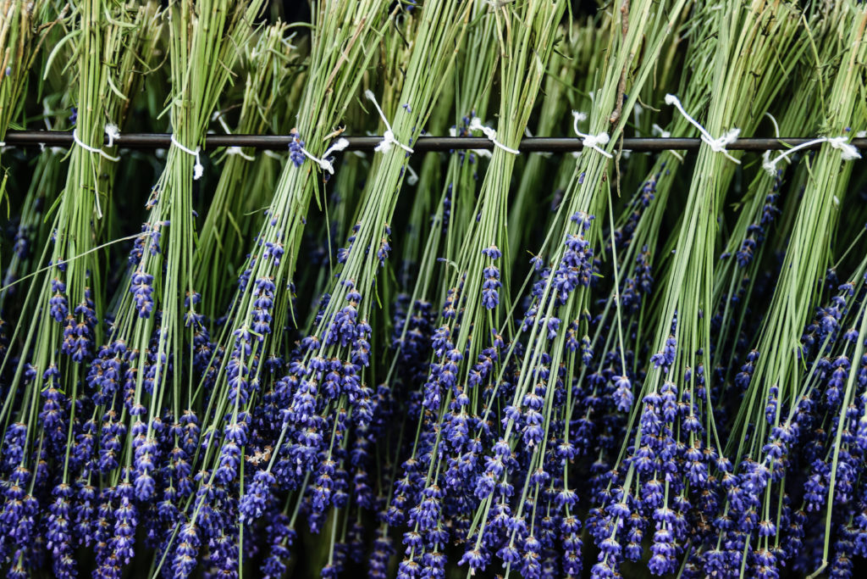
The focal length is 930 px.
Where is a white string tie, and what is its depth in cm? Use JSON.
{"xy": [705, 135], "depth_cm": 70.3}
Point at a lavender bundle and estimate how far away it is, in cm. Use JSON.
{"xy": [243, 168], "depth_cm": 78.4}
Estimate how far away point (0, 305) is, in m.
0.745
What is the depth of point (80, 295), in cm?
70.9
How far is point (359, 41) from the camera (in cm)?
69.6
